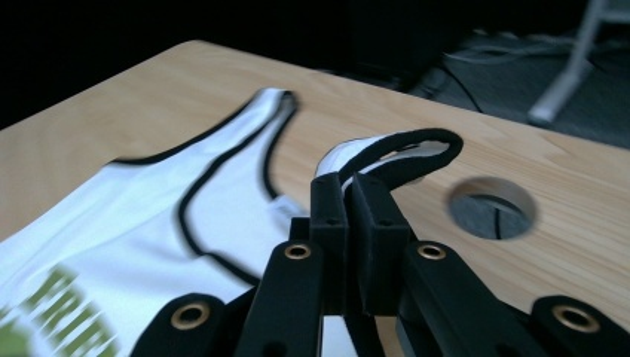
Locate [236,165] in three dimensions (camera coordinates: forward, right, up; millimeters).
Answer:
(266, -64, 10)

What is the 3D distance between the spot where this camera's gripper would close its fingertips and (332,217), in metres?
0.035

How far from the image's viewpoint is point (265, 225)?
0.216 metres

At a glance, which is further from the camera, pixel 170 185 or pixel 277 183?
pixel 170 185

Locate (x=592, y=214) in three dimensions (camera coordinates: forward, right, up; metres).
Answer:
(0.174, 0.150, -0.020)

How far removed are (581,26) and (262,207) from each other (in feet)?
6.359

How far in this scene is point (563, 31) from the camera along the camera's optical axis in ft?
5.091

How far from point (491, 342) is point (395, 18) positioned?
1477 mm

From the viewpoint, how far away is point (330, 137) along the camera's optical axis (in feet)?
0.894

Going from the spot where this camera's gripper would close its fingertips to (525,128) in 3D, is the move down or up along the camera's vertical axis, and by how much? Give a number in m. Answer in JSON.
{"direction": "up", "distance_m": 0.042}

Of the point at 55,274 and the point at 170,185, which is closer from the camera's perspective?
the point at 55,274

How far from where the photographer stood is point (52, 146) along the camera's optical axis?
0.372 metres

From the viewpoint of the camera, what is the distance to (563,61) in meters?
1.481

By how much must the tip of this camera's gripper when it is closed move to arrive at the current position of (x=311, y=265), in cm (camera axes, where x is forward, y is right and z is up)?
(-4.7, -0.9, -1.1)

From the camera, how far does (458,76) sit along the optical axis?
1.582 m

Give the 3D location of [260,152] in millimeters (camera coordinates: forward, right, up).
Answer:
(275, -46, 22)

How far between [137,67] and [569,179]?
1.863 ft

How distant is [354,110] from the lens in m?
0.295

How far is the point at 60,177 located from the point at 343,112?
0.286 meters

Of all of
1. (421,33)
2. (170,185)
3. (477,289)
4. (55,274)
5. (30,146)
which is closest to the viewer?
(477,289)

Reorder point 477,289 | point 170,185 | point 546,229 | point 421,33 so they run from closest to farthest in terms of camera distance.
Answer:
point 477,289
point 546,229
point 170,185
point 421,33

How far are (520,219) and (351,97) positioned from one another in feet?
0.606

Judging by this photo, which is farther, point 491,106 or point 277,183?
point 491,106

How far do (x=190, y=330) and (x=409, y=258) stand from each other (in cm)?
4.4

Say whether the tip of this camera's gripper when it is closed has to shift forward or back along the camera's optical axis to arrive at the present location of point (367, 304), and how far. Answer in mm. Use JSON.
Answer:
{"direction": "back", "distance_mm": 36}

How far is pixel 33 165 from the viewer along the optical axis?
34.6cm

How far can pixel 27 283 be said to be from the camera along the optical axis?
8.62 inches
